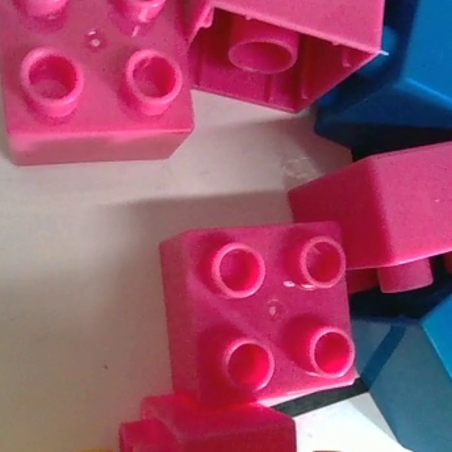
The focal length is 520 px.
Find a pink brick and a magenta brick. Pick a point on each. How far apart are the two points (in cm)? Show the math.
Pink brick: pixel (92, 59), depth ≈ 8.4 cm
Magenta brick: pixel (407, 206), depth ≈ 9.0 cm
Gap in the image plane ≈ 5.8 cm
Depth gap = 9.0 - 8.4 = 0.6 cm
Distance = √(gap in the image plane² + depth gap²) = √(5.8² + 0.6²) = 5.8 cm
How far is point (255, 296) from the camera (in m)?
0.092
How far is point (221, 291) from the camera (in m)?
0.088
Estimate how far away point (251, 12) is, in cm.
8.1
